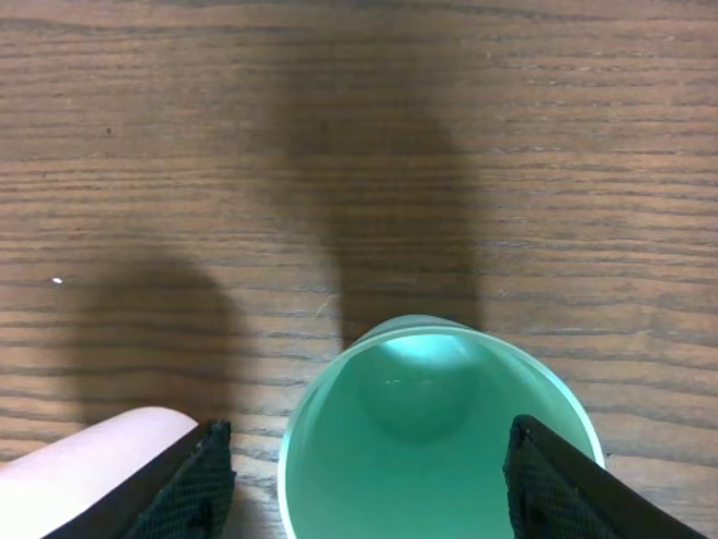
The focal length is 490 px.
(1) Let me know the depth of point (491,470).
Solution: Approximately 0.160 meters.
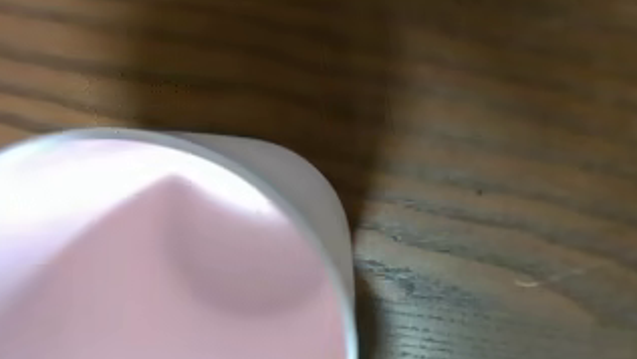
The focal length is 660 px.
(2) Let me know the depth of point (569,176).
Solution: Approximately 0.184 meters.
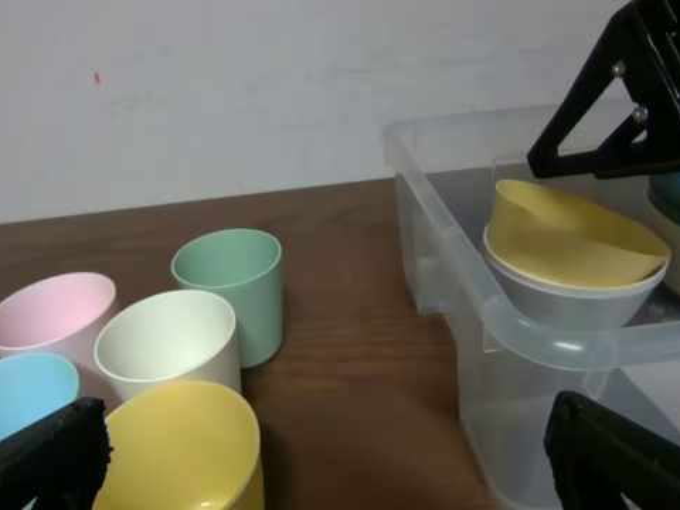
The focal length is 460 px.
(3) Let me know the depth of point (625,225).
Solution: Approximately 0.329 meters.
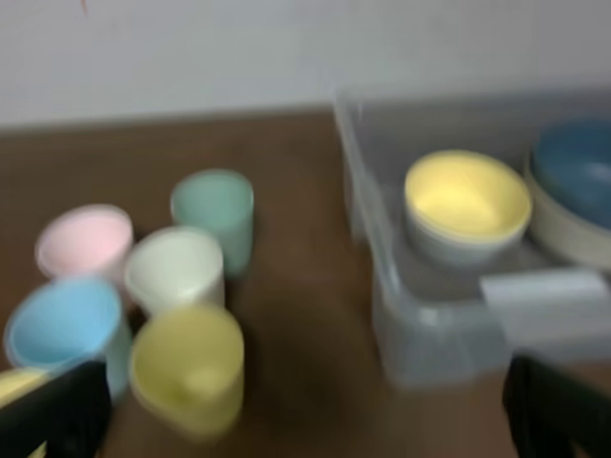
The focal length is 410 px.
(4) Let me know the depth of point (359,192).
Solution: Approximately 0.315 meters.
